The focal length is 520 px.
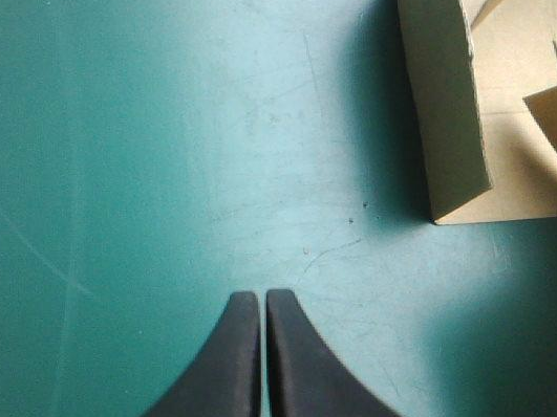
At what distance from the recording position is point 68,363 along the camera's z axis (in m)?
0.289

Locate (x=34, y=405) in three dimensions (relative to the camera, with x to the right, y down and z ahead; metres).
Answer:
(-0.133, 0.107, 0.283)

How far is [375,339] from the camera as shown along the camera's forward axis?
30.8 cm

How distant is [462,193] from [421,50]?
0.324 ft

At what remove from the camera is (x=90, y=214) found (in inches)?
12.18

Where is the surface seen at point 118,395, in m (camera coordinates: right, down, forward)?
(-0.089, 0.103, 0.288)

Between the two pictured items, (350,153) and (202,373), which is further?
(350,153)

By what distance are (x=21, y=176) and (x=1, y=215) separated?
0.026 metres

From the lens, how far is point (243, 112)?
33.4cm

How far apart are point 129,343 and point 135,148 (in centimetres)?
11.8

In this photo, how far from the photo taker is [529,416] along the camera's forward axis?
0.307 m

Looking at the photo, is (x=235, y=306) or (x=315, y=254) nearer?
(x=235, y=306)

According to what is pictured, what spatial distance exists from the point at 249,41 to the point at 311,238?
0.140m

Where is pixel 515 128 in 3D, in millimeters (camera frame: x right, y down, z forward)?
(155, -53, 348)

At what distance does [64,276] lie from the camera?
300mm

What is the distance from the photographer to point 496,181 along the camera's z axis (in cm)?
33.7

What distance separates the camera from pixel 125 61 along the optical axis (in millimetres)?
335

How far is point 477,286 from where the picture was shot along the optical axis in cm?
32.2

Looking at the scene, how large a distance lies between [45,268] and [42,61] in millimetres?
135

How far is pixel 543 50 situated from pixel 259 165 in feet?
0.699

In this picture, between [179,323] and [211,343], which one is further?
[179,323]
